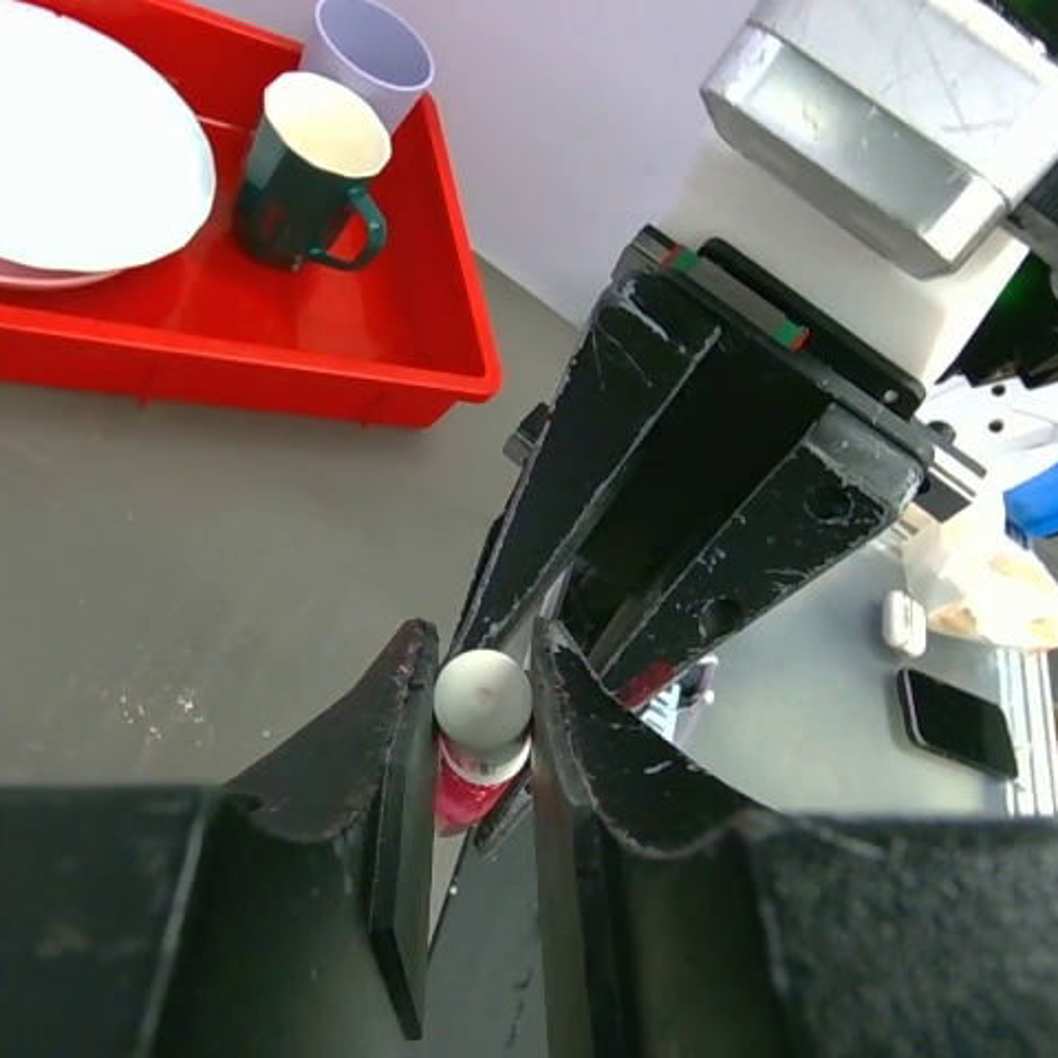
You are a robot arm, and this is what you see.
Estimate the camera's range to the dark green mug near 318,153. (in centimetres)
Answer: 53.1
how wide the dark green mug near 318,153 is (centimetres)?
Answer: 8.7
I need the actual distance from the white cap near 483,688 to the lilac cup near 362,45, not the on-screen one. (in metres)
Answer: 0.611
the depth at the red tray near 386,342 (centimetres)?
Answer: 64.5
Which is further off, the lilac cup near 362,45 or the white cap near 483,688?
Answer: lilac cup
